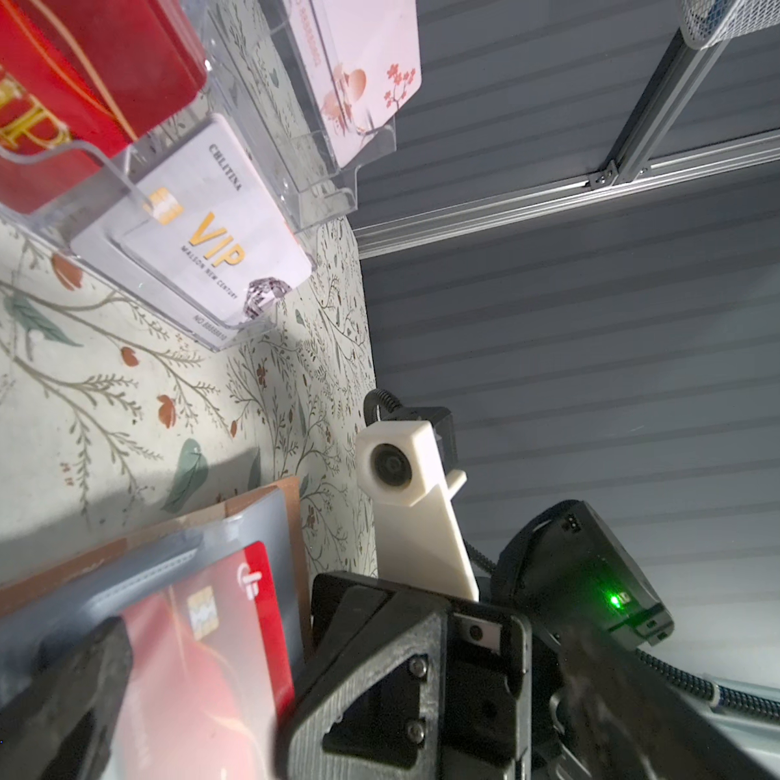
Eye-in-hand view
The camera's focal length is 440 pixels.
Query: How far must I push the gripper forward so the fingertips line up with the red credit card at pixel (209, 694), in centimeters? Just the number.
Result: 0.9
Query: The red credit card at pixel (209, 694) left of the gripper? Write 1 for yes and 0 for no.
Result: 1
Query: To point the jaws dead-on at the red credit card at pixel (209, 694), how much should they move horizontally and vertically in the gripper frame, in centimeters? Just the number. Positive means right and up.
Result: -3.4, -3.2
